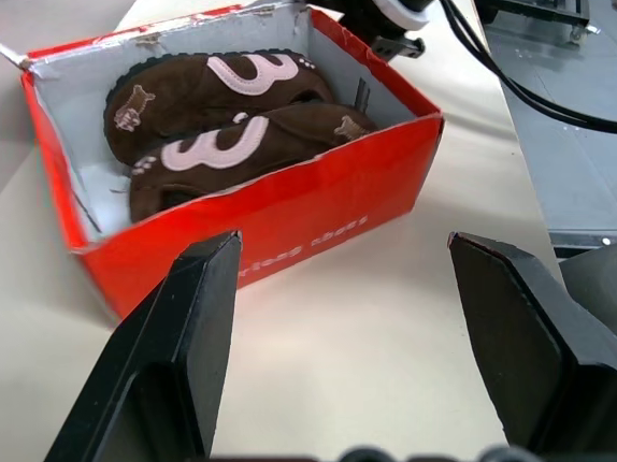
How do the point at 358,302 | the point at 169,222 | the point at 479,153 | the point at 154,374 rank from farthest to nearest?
the point at 479,153 > the point at 358,302 > the point at 169,222 > the point at 154,374

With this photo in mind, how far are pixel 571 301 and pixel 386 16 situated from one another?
26.7 cm

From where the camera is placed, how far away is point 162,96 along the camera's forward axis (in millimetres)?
253

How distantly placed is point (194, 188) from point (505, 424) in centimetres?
18.2

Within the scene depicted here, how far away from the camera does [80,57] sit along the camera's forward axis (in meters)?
0.25

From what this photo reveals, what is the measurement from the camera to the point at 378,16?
286mm

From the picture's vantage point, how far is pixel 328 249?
264 millimetres

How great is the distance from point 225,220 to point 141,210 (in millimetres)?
64

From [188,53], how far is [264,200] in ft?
0.50

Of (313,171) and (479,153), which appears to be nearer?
(313,171)

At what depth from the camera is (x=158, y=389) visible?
2.44 inches

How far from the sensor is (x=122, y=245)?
0.554 feet

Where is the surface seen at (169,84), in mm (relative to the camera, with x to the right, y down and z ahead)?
(-84, -89, 254)

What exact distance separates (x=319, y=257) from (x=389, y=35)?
16.9 cm

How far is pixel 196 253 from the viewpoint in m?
0.08

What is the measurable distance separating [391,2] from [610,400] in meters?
0.28

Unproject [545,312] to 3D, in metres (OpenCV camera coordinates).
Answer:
(0.038, 0.013, 0.066)

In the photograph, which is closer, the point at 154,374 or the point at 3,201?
the point at 154,374

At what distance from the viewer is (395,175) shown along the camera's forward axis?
9.12 inches

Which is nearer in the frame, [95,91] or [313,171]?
[313,171]

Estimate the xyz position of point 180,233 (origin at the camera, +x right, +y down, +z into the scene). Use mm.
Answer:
(-54, 1, 179)

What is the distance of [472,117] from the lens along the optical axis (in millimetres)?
358

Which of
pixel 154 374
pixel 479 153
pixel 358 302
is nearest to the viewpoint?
pixel 154 374
